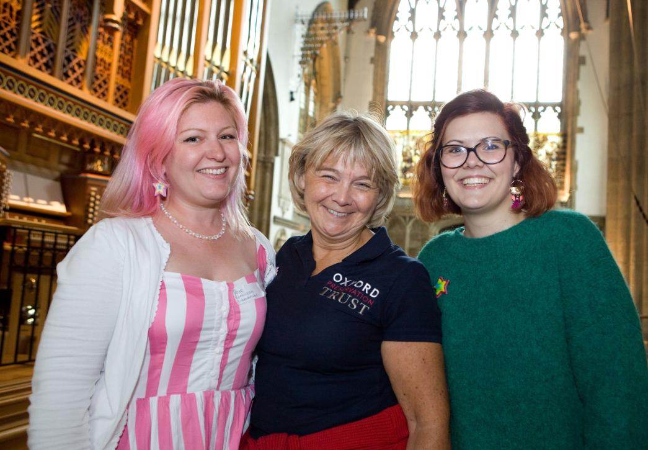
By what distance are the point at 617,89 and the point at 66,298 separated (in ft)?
36.6

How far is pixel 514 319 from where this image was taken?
1.38m

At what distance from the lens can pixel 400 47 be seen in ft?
49.9

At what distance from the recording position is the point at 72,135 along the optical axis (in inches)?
151

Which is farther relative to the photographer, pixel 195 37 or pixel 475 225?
pixel 195 37

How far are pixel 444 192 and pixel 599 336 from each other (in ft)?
2.27

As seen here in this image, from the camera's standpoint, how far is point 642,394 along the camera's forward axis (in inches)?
48.1

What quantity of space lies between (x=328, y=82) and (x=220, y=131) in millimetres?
12961

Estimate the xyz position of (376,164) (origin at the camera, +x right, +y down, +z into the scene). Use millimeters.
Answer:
(155, -178, 1597)

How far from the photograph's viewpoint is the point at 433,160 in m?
1.69

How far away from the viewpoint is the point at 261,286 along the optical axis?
1659 millimetres

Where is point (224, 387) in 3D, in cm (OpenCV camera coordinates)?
(-27, 45, 149)

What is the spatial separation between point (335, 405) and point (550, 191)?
2.64 feet

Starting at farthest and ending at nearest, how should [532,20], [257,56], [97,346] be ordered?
[532,20]
[257,56]
[97,346]

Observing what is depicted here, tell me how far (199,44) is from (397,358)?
4533 mm

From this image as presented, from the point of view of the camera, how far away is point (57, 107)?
3.56 metres

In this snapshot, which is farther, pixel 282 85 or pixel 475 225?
pixel 282 85

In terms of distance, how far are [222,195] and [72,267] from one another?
0.46m

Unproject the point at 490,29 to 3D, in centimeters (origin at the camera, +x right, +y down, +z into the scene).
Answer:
(454, -532, 1480)

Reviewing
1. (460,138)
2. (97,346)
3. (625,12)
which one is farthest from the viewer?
(625,12)

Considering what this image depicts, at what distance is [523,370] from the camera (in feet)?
4.43

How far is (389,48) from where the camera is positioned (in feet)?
49.5
